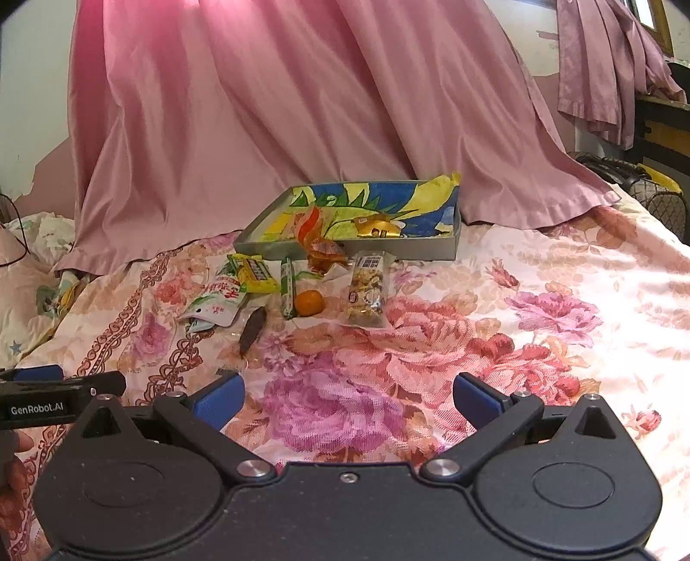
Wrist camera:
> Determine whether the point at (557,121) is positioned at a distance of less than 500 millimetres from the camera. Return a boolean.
false
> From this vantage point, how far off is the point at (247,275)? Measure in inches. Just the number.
16.4
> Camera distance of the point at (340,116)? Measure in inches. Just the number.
23.7
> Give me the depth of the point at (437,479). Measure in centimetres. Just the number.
5.3
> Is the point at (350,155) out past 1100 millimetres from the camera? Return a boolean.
false
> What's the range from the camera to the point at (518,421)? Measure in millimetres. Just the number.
71
